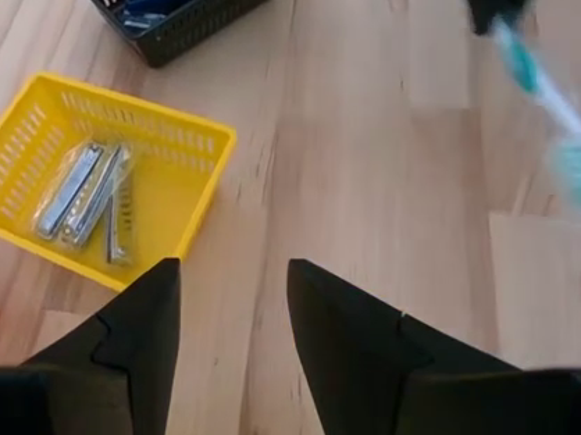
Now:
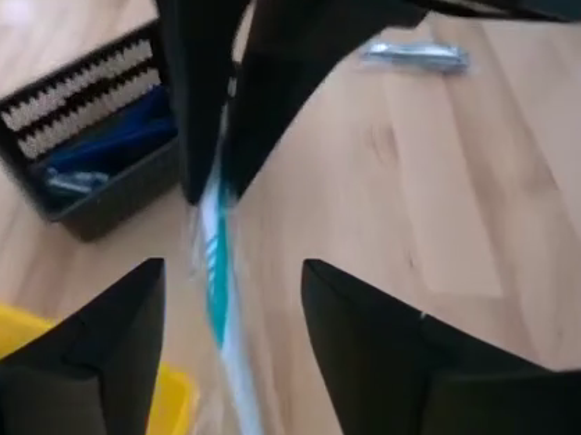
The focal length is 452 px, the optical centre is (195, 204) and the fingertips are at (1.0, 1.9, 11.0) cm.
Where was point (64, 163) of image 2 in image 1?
[135, 6]
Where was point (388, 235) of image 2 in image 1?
[388, 65]
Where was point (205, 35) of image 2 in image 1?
out of view
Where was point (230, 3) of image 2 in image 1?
out of view
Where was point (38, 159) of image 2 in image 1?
[115, 4]
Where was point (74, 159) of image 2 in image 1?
[142, 3]
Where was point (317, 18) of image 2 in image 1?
out of view
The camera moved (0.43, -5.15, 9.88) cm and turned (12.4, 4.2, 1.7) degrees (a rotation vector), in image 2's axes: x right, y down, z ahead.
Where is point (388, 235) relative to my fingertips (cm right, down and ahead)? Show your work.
Match in image 1: (388, 65)
Lens distortion: small
Without the rotation = (388, 65) rotated by (-12.4, -4.2, -1.7) degrees = (340, 164)
Disparity in y = 164 - 235 = -71 px
Pixels from centre = 164 - 204 = -40 px
Depth = (focal length * move down - pixels from centre * move ahead) / disparity = (452 * (-5.15) - (-40) * 9.88) / (-71) = (-2327.8 - (-395.2)) / (-71) = -1932.6 / (-71) = 27.2 cm
Right of the camera = (x - centre x) * depth / focal length = (388 - 195) * 27.2 / 452 = 11.6 cm
Down from the camera = (y - centre y) * depth / focal length = (235 - 204) * 27.2 / 452 = 1.9 cm
From the fingertips = (right, down, depth) - fingertips = (11.6, 1.9, 27.2) - (1.0, 1.9, 11.0) = (10.6, 0.0, 16.2) cm
If I closed now, would that point be between the fingertips? no
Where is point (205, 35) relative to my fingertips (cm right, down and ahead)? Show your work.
Match in image 1: out of view, so can't triangulate
Estimated depth: about 11.8 cm
Right of the camera = (x - centre x) * depth / focal length = (205 - 195) * 11.8 / 452 = 0.3 cm
Down from the camera = (y - centre y) * depth / focal length = (35 - 204) * 11.8 / 452 = -4.4 cm
From the fingertips = (right, down, depth) - fingertips = (0.3, -4.4, 11.8) - (1.0, 1.9, 11.0) = (-0.7, -6.3, 0.8) cm
If I closed now, would that point be between the fingertips? no
